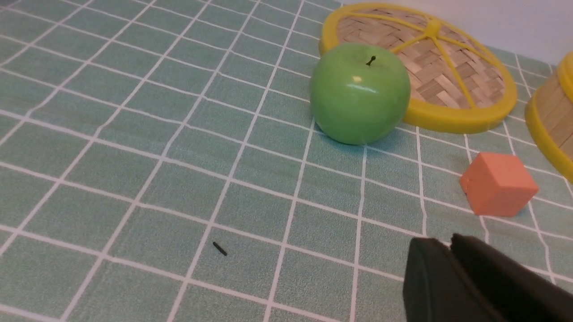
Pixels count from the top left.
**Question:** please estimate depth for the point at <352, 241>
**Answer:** ~27.0 centimetres

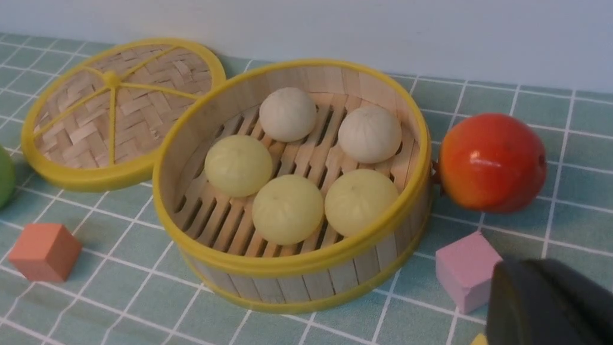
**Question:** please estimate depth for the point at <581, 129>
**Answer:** ~46.8 centimetres

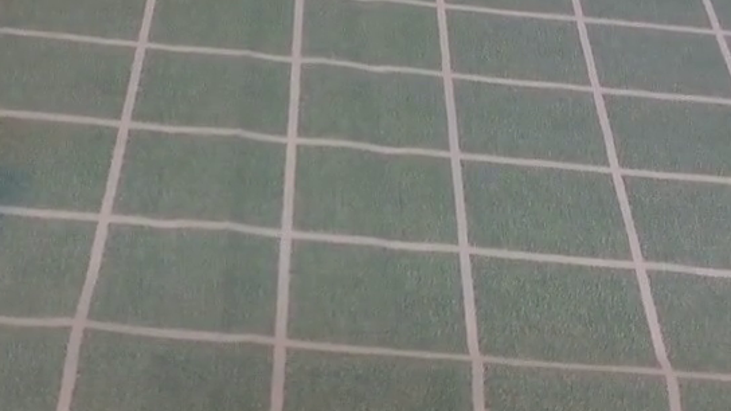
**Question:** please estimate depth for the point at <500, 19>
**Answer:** ~41.2 centimetres

